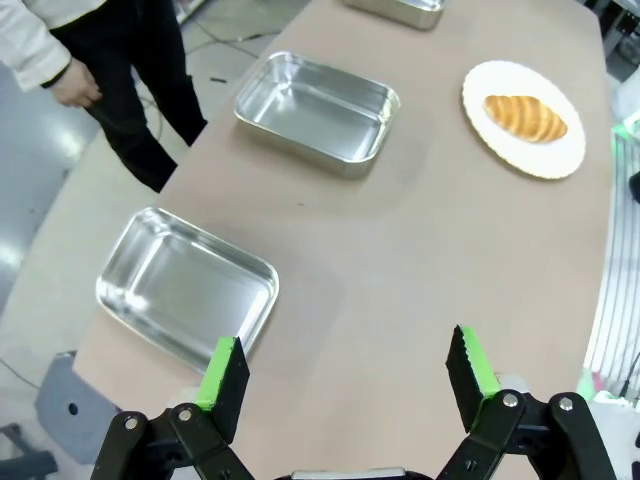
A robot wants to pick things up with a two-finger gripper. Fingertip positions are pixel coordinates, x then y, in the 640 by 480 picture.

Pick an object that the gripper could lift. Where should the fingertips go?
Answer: [[268, 162], [295, 133]]

